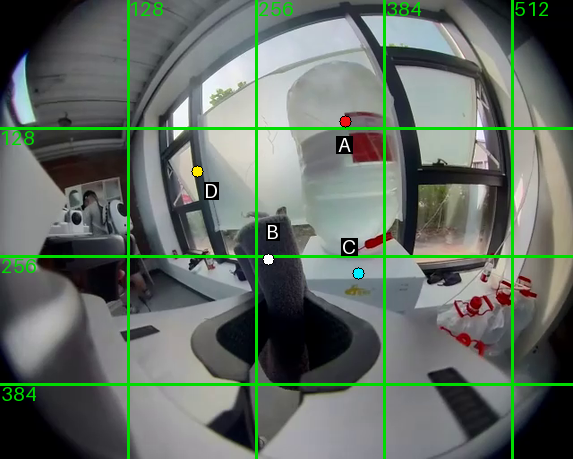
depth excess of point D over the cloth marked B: 43.3 in
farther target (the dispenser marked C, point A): The dispenser marked C
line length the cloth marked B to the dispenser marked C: 10.0 in
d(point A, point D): 57.6 in
